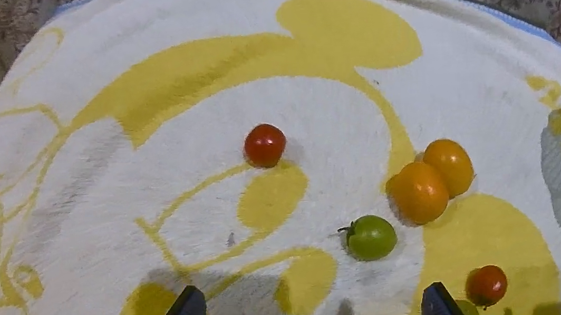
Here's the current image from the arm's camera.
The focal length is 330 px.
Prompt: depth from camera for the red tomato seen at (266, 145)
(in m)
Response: approximately 0.212 m

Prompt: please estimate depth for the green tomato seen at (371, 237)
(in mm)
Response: approximately 194 mm

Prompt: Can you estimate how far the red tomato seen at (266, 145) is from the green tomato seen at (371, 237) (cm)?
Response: approximately 9.1 cm

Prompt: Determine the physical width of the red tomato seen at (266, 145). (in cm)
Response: approximately 2.8 cm

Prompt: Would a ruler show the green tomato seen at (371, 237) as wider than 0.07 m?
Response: nope

